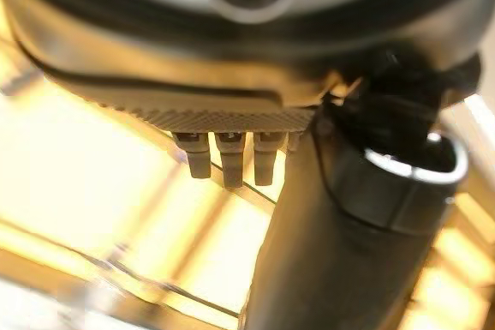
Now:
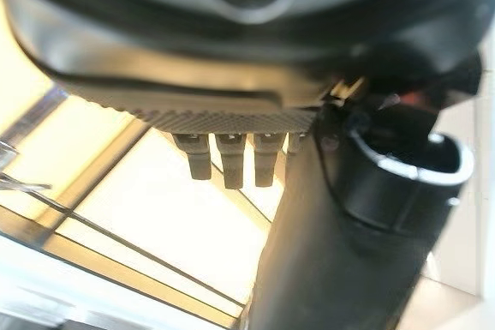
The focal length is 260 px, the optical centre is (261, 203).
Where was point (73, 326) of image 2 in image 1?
out of view
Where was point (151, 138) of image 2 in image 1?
[233, 203]
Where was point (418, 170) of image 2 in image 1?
on the gripper
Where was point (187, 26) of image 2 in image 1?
on the gripper
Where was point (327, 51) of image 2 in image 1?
on the gripper
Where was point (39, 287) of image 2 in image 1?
out of view
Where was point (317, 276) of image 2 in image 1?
on the gripper
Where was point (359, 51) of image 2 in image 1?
on the gripper
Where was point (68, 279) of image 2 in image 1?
out of view
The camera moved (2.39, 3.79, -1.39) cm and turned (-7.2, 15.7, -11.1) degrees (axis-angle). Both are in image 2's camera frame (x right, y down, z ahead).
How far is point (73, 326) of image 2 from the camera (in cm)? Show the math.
Match in image 1: out of view, so can't triangulate
Depth by eye ≈ 34.6 cm
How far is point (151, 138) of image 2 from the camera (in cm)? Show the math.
Match in image 1: (233, 203)
Lens distortion: small
With the camera's turn undone = (233, 203) rotated by (7.2, -15.7, 11.1) degrees = (160, 156)
Disparity in y = 156 - 138 = 18 px
Pixels from centre = 156 - 203 = -47 px
Depth = (focal length × move down - pixels from centre × move ahead) / disparity = (260 × 3.79 - (-47) × (-1.39)) / 18 = (985.4 - 65.33) / 18 = 920.07 / 18 = 51.1 cm
